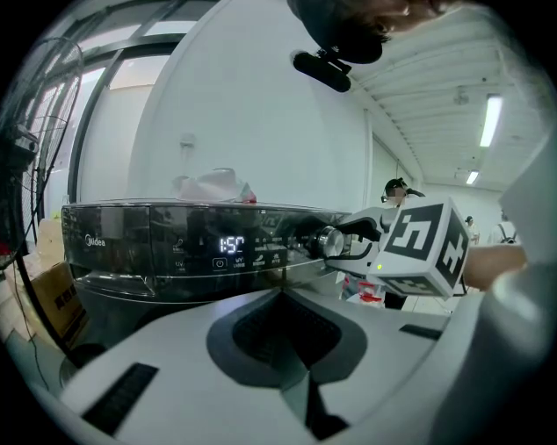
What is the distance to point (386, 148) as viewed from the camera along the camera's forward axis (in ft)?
6.515

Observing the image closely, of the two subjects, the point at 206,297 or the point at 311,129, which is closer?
the point at 206,297

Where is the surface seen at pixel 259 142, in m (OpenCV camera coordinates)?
(-0.139, -0.587, 0.882)

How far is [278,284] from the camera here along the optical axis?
0.203 meters

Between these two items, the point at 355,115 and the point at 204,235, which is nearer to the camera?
the point at 204,235

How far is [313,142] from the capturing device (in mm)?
1071

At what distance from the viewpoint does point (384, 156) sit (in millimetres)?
1979

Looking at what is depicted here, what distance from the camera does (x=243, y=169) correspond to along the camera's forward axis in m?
0.877

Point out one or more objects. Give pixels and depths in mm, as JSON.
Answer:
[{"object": "washing machine", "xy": [172, 252], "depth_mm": 136}]

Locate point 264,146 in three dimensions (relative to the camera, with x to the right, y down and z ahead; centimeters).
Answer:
(-10.2, -57.0, 90.4)

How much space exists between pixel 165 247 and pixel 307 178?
1.136 meters

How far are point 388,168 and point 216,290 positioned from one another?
10.627 ft

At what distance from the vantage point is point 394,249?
0.094 m

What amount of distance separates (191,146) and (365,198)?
6.168 ft

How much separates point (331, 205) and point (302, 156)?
1.871 feet

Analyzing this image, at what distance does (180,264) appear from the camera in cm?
14.2

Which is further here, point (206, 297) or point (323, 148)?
point (323, 148)

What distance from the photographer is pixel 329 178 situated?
47.96 inches
